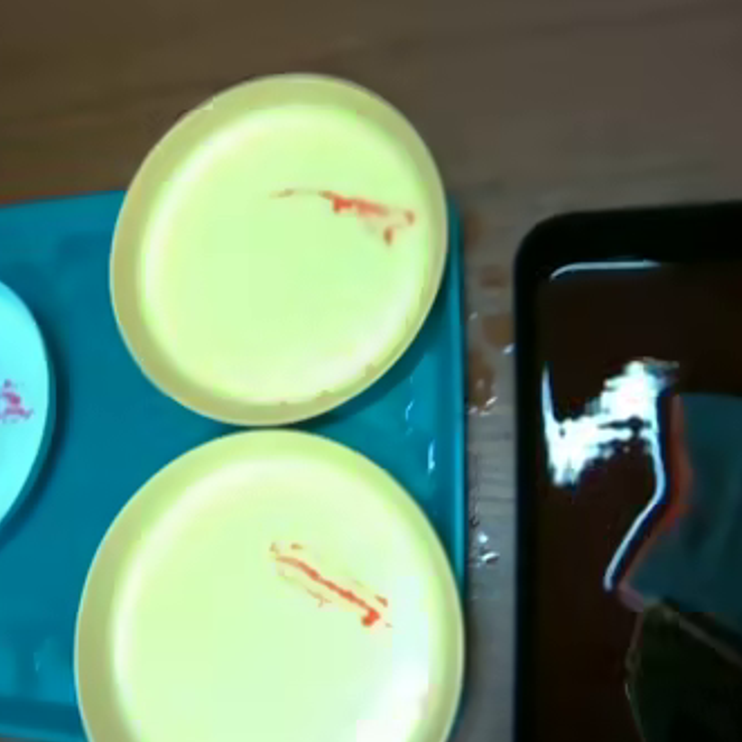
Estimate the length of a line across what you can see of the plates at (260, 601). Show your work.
Physical size: about 18.2 cm
Edges: (81, 601), (458, 601)
Size in the image = 458 - 81 = 377 px
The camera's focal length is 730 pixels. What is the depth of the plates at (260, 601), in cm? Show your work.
Distance from the camera = focal length * physical size / size in the image = 730 * 18.2 / 377 = 35.2 cm
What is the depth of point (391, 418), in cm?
35.8
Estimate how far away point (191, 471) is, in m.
0.369
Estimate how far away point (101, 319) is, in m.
0.436
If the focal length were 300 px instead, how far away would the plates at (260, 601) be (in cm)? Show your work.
Distance from the camera = focal length * physical size / size in the image = 300 * 18.2 / 377 = 14.5 cm
